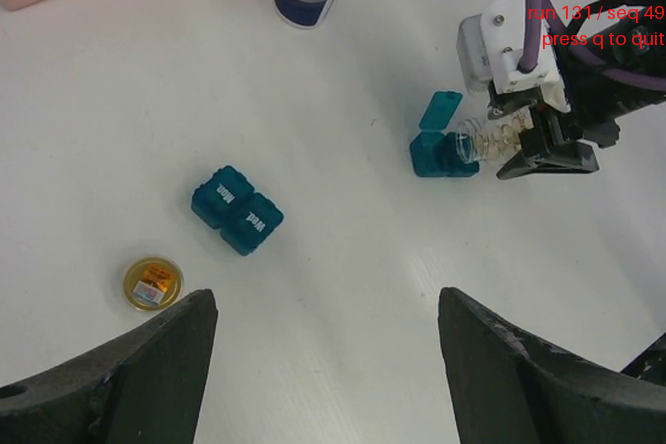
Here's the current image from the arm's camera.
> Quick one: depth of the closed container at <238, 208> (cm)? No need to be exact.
~33 cm.
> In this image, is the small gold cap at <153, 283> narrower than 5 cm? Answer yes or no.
Yes.
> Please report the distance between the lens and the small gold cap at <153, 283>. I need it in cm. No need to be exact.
~30 cm.
